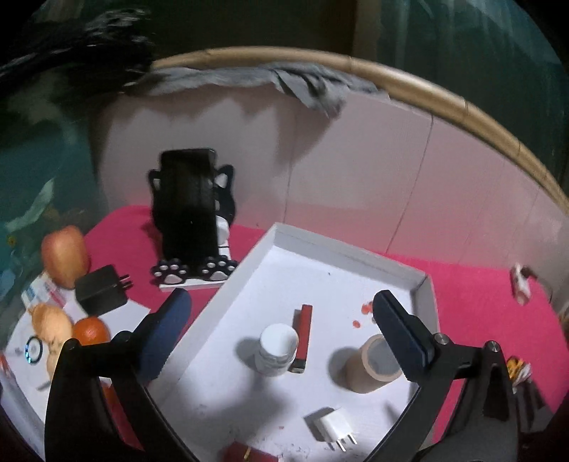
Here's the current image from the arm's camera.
Please verify whether the lens is less than 400 mm from the spot at pixel [229, 359]. Reply YES or NO.

YES.

Depth check: is the spot at pixel [406, 393] in front of the spot at pixel [355, 165] from the camera's point of view? Reply YES or NO.

YES.

I need to know which of the spot at pixel [351, 237] and the spot at pixel [409, 170] is farther from the camera.

spot at pixel [351, 237]

Please estimate how far the spot at pixel [406, 393] lies from the spot at pixel [308, 281]. (Unit: mm)

198

